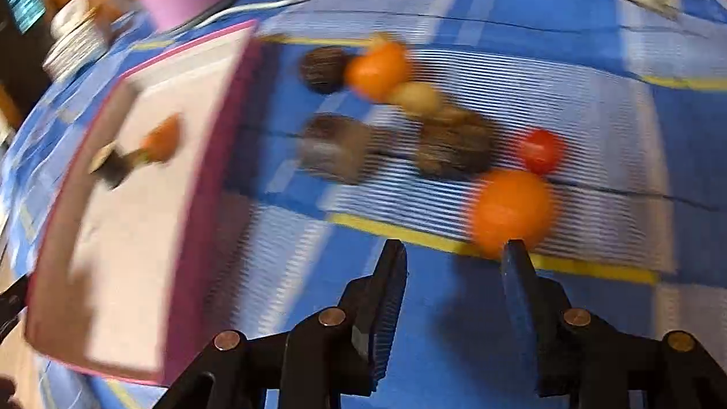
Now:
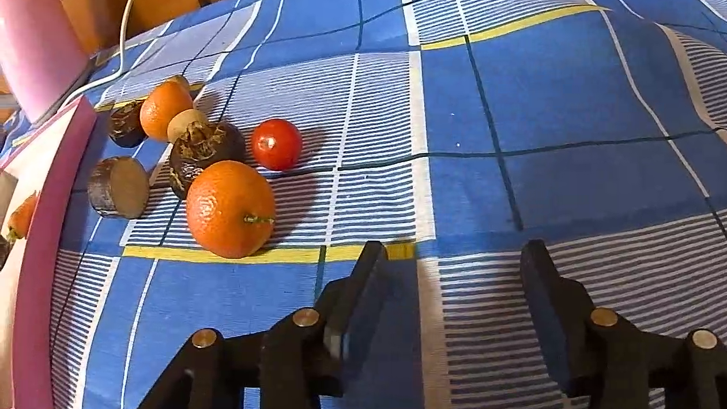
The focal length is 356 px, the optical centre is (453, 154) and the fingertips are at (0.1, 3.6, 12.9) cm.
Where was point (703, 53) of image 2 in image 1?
out of view
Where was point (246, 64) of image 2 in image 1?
[456, 38]
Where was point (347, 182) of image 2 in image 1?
[595, 202]
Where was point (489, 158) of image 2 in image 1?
[710, 212]
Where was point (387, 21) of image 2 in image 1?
[609, 39]
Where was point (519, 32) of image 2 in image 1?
out of view
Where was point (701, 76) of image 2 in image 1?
out of view
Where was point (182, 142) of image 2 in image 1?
[443, 126]
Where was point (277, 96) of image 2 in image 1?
[508, 89]
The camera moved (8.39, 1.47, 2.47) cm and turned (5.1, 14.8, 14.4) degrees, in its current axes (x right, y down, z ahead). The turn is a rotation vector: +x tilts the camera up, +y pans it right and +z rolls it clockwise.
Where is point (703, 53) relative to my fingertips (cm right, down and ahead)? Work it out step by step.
In image 1: out of view, so can't triangulate
Estimated depth ≈ 18.4 cm
Right of the camera ≈ 16.4 cm
Down from the camera ≈ -6.7 cm
From the fingertips = (right, down, depth) − fingertips = (16.4, -6.7, 18.4) − (0.1, 3.6, 12.9) = (16.3, -10.3, 5.5) cm
Would closing now pinch that exact spot? no
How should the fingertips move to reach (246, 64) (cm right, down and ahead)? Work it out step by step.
In image 1: (456, 38)
Lens distortion: too large to triangulate
Estimated depth ≈ 24.7 cm
Right of the camera ≈ -16.8 cm
Down from the camera ≈ -7.4 cm
From the fingertips = (right, down, depth) − fingertips = (-16.8, -7.4, 24.7) − (0.1, 3.6, 12.9) = (-16.9, -11.0, 11.8) cm
Would closing now pinch that exact spot? no
